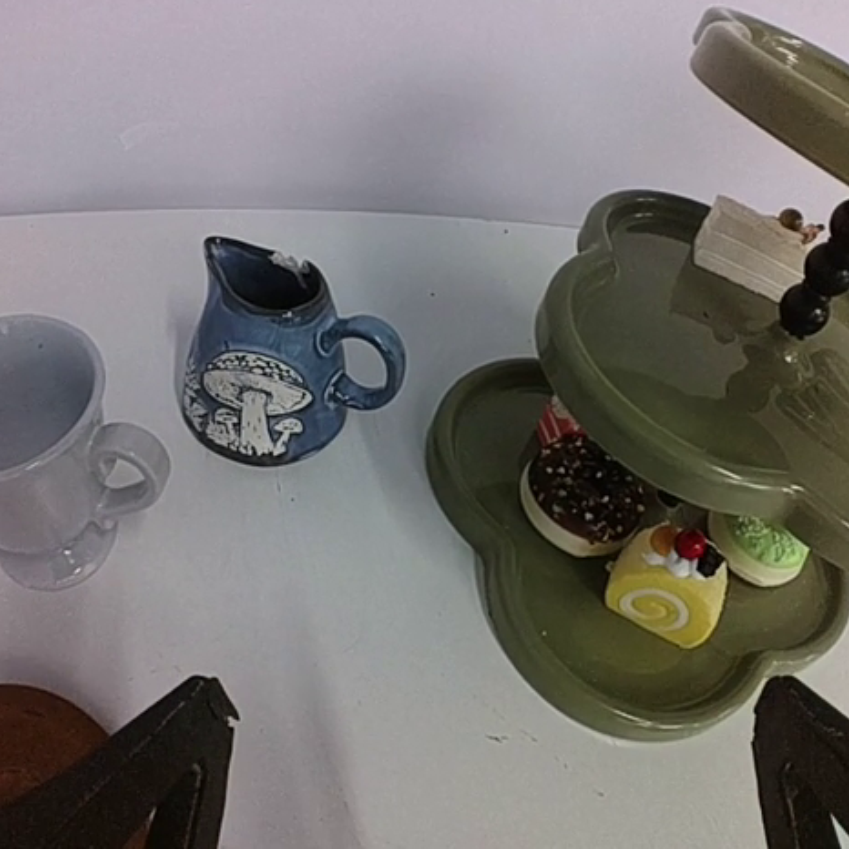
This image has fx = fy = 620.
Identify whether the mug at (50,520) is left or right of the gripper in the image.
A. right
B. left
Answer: B. left
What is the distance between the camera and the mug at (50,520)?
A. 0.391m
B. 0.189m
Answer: B. 0.189m
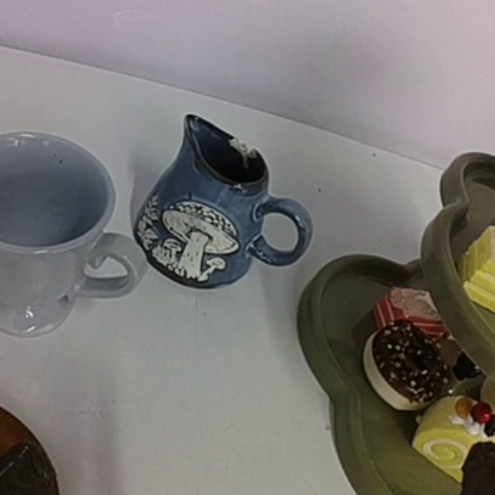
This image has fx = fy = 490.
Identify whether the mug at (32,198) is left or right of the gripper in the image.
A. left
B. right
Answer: A. left
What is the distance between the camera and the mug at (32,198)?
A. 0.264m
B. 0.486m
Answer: A. 0.264m
